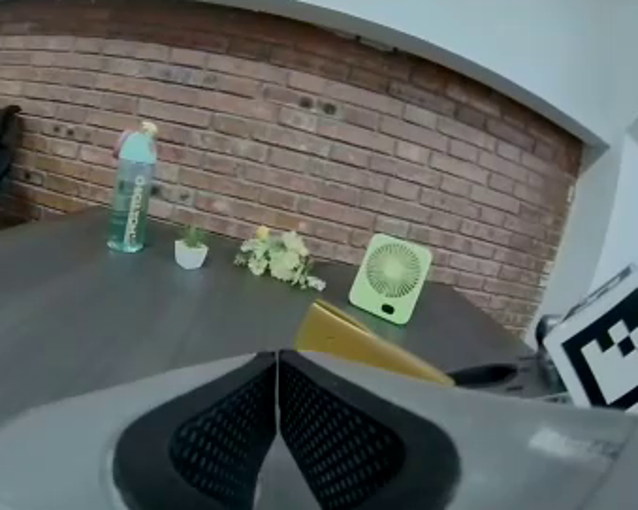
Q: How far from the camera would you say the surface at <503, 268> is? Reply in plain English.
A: From where the picture was taken, the surface at <503, 268> is about 1022 millimetres away.
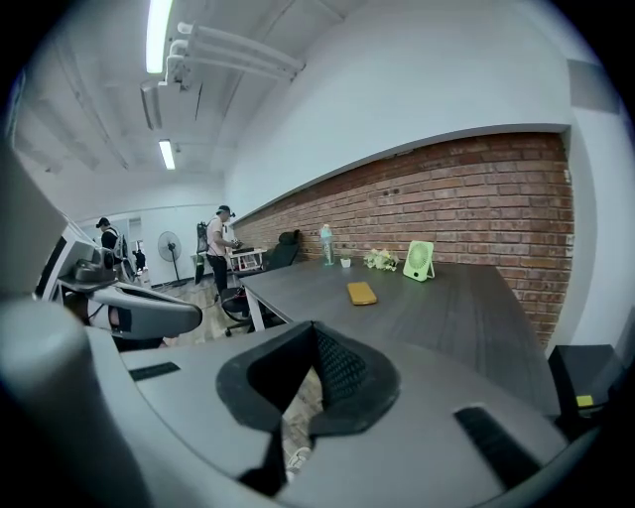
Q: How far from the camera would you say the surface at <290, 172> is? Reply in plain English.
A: From where the picture was taken, the surface at <290, 172> is about 1449 millimetres away.
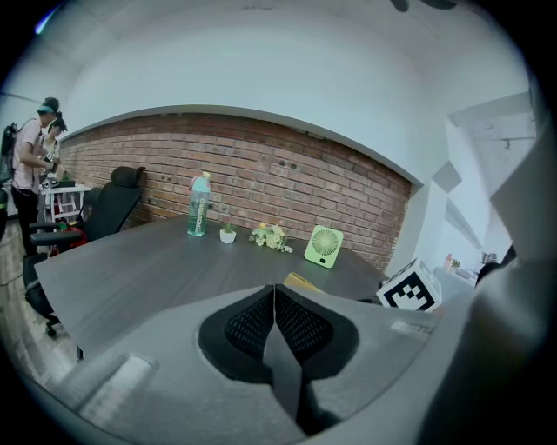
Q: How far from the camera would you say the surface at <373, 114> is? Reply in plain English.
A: From where the picture was taken, the surface at <373, 114> is about 605 millimetres away.
